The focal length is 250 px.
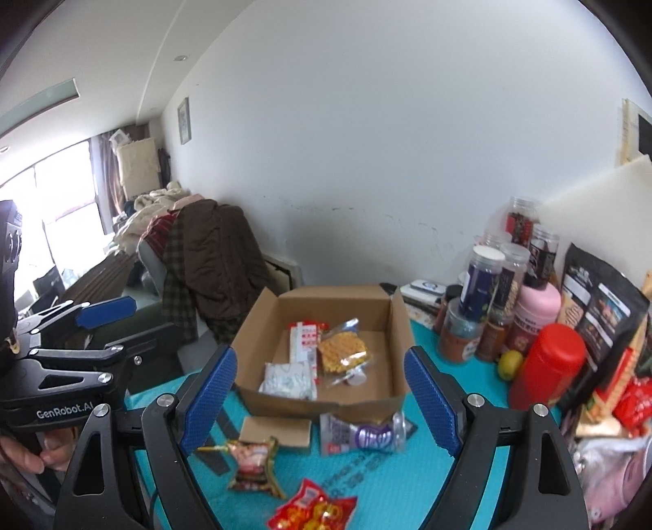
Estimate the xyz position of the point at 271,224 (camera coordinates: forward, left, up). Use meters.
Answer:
(1.107, 0.227, 0.247)

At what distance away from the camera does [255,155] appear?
100.2 cm

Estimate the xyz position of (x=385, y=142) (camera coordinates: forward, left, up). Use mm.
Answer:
(570, -167, 354)

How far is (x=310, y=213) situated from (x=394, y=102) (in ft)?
1.626

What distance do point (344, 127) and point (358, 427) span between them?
727 mm

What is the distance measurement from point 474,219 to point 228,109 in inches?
49.12

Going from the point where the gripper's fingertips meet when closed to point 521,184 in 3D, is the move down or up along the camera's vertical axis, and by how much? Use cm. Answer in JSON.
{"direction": "up", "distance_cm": 23.0}

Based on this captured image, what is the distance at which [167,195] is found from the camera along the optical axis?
1.870 meters

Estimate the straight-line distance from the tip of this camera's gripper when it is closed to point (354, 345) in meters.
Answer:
0.304

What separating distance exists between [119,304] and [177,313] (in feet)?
2.326

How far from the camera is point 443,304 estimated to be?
483 millimetres

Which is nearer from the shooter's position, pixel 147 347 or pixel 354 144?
pixel 147 347

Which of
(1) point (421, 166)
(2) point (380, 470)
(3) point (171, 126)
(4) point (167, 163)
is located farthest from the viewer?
(4) point (167, 163)

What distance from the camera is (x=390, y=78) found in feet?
1.531

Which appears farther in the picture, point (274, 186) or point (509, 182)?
point (274, 186)

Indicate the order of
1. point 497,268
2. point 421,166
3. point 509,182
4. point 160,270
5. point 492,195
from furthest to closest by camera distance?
1. point 160,270
2. point 421,166
3. point 492,195
4. point 509,182
5. point 497,268

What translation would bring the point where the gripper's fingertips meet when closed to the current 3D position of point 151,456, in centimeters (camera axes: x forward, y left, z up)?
(-8.5, 4.8, -1.3)

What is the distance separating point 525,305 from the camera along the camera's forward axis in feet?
1.107

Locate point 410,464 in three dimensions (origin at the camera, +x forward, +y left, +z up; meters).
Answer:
(0.265, -0.125, -0.261)

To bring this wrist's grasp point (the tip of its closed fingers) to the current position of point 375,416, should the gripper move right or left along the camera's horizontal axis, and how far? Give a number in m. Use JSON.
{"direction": "right", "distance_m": 0.074}

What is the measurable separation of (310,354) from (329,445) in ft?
0.610

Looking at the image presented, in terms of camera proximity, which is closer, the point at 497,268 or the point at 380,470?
the point at 380,470

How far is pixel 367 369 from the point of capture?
43.5 centimetres

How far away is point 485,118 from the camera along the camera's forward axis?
0.362 metres

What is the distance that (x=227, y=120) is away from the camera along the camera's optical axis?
3.504 feet

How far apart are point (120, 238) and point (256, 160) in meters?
1.285

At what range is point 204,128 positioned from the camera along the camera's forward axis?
1303 millimetres
